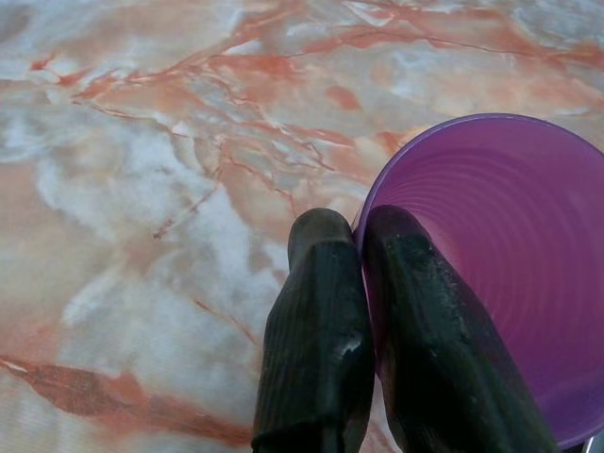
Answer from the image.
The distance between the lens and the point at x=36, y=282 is 17.9 cm.
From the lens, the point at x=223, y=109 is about 25.1 cm away.
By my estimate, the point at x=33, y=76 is 24.4 cm from the camera.
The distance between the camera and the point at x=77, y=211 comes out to 20.0 cm.
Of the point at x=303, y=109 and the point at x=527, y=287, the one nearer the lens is the point at x=527, y=287.
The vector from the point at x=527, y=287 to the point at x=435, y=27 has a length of 29.0 cm.
